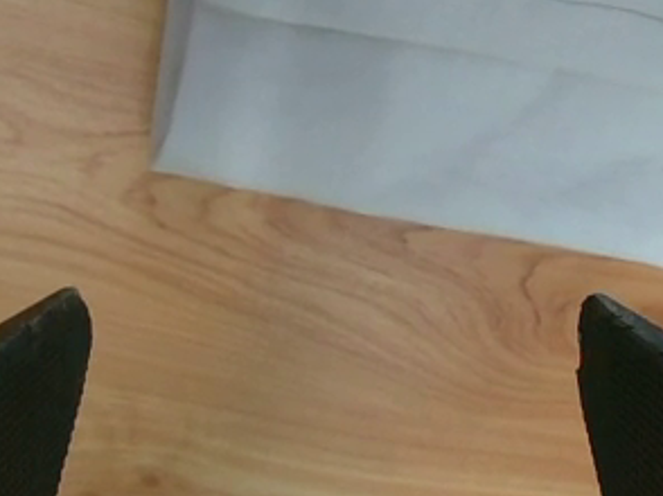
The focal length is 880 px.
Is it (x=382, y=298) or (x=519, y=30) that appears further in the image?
(x=382, y=298)

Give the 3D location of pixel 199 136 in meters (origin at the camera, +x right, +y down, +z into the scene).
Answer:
(-0.032, -0.027, 0.212)

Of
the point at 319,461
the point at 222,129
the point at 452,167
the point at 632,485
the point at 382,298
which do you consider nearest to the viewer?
the point at 632,485

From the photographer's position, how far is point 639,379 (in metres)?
0.119

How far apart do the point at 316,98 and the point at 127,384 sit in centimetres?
10.3

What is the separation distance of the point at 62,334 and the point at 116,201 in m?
0.106

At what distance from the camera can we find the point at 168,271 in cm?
24.7

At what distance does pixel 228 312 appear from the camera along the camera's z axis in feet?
0.835

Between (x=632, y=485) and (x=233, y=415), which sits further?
(x=233, y=415)

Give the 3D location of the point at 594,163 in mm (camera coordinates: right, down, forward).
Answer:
(73, -24, 243)

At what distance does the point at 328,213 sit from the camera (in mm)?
245

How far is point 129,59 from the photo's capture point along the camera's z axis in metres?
0.222

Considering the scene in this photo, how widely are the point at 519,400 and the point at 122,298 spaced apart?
0.125m

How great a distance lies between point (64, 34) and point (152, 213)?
52 mm

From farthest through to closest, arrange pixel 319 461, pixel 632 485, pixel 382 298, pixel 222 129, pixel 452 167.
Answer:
pixel 319 461 → pixel 382 298 → pixel 452 167 → pixel 222 129 → pixel 632 485

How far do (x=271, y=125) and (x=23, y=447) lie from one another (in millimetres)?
118

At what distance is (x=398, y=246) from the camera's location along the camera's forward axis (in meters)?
0.252

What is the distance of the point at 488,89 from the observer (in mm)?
228

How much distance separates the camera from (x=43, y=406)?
12.7cm

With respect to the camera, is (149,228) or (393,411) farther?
(393,411)

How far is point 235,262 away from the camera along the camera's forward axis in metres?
0.248

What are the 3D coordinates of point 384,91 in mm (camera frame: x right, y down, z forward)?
(14, -40, 224)

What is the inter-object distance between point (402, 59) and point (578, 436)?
14.1cm
